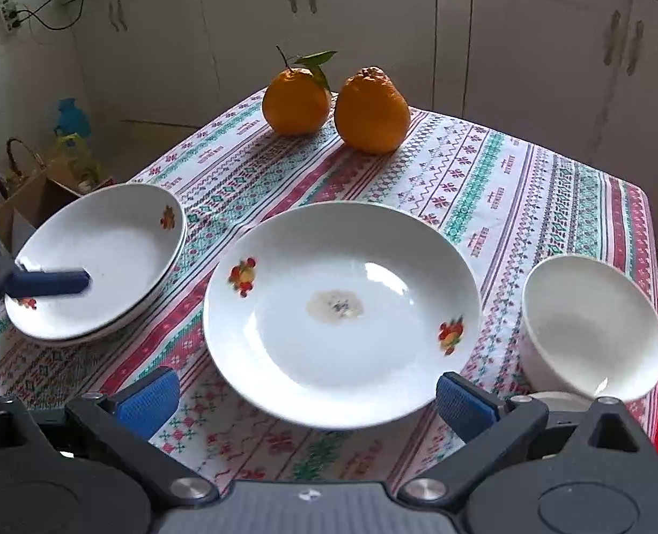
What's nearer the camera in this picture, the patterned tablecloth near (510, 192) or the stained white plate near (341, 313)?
Looks like the stained white plate.

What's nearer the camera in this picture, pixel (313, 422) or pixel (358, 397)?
Looks like pixel (313, 422).

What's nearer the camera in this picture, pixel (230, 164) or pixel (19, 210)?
Looks like pixel (230, 164).

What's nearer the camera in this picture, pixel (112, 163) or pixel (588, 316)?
Looks like pixel (588, 316).

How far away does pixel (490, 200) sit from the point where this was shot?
Its depth is about 36.6 centimetres.

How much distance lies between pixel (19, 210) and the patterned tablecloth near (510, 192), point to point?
Roughly 116.7 centimetres.

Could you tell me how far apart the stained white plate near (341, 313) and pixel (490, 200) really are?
About 19.7 centimetres, straight-line.

